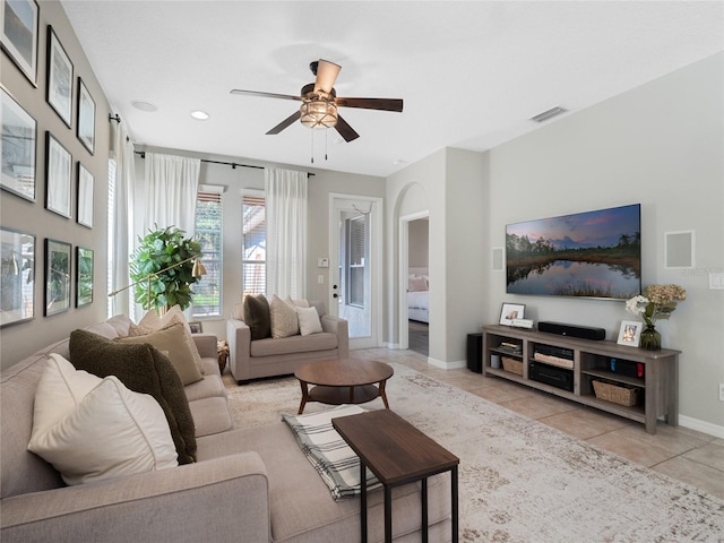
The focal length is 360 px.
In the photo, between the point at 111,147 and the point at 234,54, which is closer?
the point at 234,54

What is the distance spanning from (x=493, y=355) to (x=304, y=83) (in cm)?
346

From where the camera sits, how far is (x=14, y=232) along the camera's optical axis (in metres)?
1.45

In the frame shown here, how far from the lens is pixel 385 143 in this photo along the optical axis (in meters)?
4.30

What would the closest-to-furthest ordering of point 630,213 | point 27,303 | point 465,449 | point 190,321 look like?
point 27,303, point 465,449, point 630,213, point 190,321

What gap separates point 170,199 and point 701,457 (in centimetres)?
547

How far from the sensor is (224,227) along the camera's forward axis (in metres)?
4.81

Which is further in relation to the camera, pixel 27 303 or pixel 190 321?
pixel 190 321

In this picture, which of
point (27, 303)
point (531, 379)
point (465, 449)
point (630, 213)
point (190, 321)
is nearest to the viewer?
point (27, 303)

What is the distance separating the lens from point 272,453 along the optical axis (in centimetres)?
149

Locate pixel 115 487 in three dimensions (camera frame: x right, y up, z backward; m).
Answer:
(-0.66, -0.58, -0.95)

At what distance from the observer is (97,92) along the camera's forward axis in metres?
2.85

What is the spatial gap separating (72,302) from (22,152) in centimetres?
104

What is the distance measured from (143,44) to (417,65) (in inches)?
76.6

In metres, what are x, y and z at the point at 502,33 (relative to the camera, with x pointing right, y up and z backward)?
(0.92, 1.56, -2.33)

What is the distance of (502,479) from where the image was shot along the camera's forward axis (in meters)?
2.07

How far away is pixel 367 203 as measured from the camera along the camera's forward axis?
19.0 ft

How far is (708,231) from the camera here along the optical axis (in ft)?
8.58

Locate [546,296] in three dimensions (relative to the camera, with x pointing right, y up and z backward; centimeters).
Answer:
(199, -27, -383)

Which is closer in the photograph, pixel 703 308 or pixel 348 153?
pixel 703 308

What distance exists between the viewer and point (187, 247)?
3963 millimetres

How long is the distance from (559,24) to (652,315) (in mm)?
2226

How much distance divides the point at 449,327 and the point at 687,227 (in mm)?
2432
